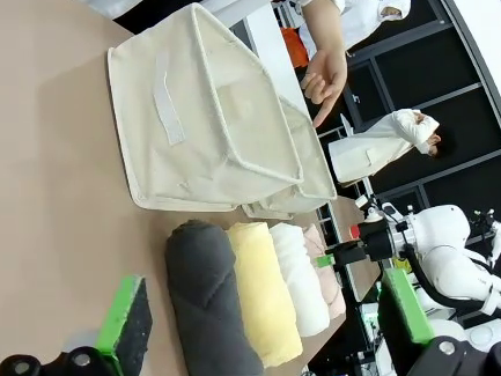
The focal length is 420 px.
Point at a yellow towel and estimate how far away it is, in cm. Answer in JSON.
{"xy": [265, 287], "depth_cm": 57.9}
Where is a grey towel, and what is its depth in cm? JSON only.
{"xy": [214, 311], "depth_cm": 42.9}
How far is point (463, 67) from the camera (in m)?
3.844
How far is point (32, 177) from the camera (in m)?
0.339
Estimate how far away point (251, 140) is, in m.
0.728
